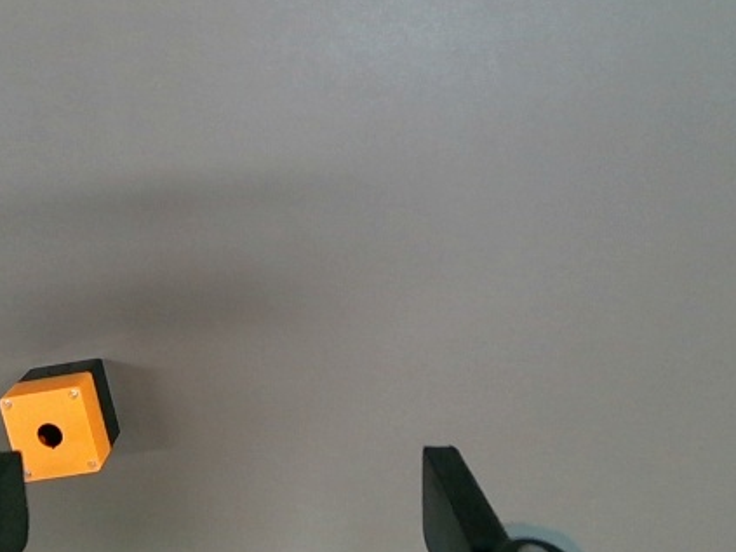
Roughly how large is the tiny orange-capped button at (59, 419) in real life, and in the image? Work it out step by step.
Actual size ≈ 9.7 cm
Endpoints: (49, 365), (70, 475)
Apparent size = √((70 − 49)² + (475 − 365)²) = 112 px
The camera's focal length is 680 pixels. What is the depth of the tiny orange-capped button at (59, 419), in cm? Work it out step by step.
Depth = focal length × actual size / apparent size = 680 × 9.7 / 112 = 58.9 cm
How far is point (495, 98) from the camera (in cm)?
55.1
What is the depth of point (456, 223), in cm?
57.3
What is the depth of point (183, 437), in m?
0.625
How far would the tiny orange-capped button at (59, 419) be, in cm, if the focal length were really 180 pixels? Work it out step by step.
Depth = focal length × actual size / apparent size = 180 × 9.7 / 112 = 15.6 cm
